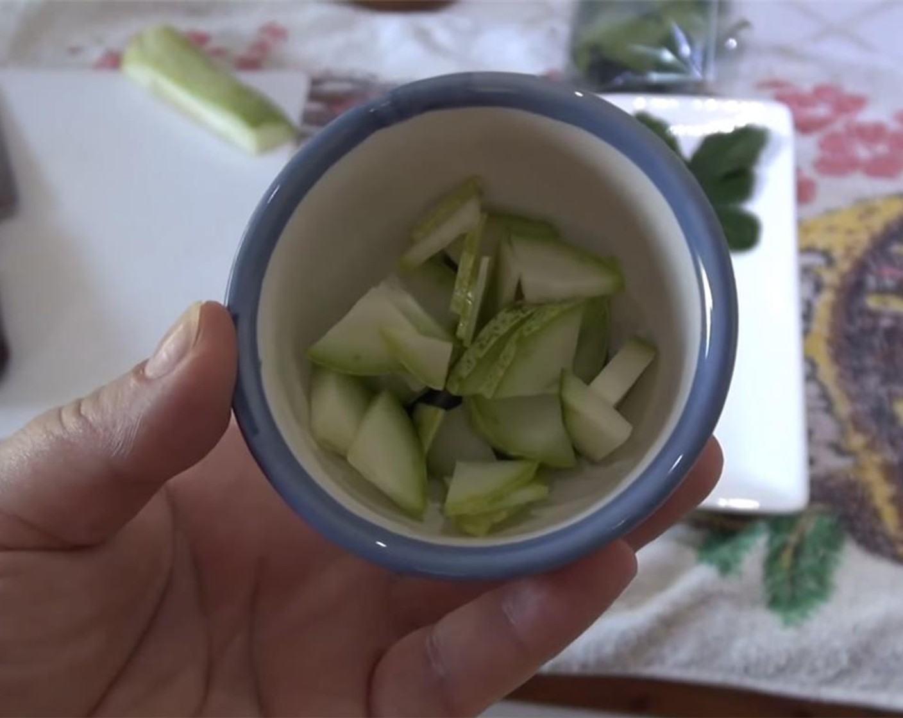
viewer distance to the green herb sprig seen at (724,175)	445mm
